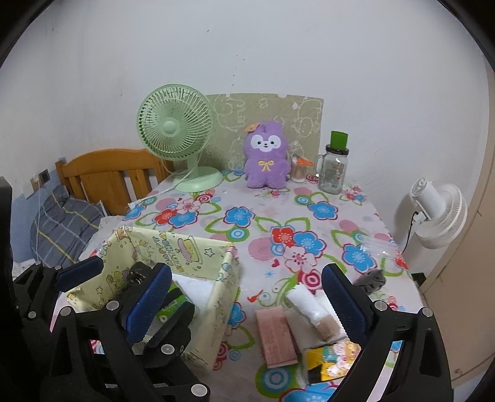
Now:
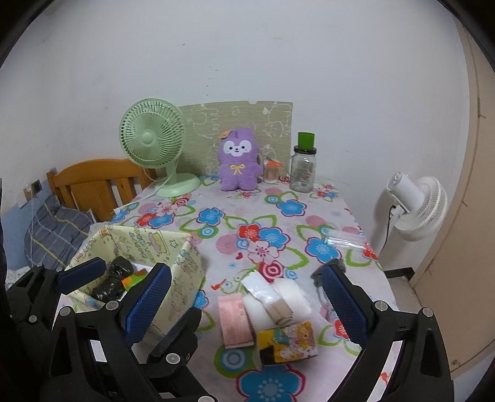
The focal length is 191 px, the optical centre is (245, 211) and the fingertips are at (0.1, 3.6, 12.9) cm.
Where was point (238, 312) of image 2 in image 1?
[281, 328]
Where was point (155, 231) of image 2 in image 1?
[185, 236]
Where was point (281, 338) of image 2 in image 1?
[330, 356]
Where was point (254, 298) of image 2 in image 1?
[299, 314]
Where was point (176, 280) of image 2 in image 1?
[220, 301]
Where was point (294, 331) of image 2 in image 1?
[343, 348]
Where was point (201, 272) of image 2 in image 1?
[237, 283]
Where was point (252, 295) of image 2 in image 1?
[298, 311]
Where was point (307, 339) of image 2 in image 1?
[353, 356]
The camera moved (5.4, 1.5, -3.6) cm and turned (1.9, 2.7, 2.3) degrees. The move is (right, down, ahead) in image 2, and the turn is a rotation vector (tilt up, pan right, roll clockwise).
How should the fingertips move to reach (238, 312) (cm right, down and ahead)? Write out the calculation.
In image 1: (281, 328)
Lens distortion: too large to triangulate
Estimated depth ≈ 25.5 cm
Right of the camera ≈ -1.1 cm
Down from the camera ≈ 14.9 cm
From the fingertips = (right, down, depth) - fingertips = (-1.1, 14.9, 25.5) - (0.1, 3.6, 12.9) = (-1.2, 11.3, 12.6) cm
Would closing now pinch that exact spot? no
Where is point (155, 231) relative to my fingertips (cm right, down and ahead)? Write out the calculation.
In image 1: (185, 236)
Lens distortion: too large to triangulate
Estimated depth ≈ 27.9 cm
Right of the camera ≈ -14.5 cm
Down from the camera ≈ 3.1 cm
From the fingertips = (right, down, depth) - fingertips = (-14.5, 3.1, 27.9) - (0.1, 3.6, 12.9) = (-14.6, -0.5, 15.0) cm
Would closing now pinch that exact spot? no
